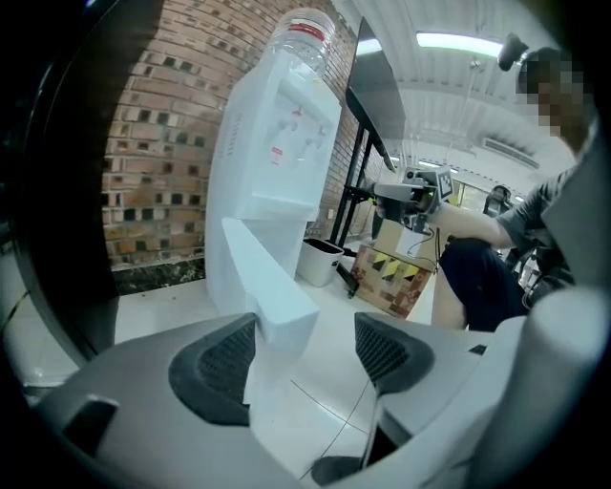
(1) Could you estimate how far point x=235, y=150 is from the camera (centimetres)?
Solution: 29.8 cm
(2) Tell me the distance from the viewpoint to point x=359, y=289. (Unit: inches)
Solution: 32.4 in
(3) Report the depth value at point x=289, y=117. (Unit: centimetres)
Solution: 32.1 cm
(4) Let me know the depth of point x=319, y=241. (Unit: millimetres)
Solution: 1028 mm
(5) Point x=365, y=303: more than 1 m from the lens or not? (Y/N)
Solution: N
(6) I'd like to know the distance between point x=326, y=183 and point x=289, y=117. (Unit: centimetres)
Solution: 93.9 cm
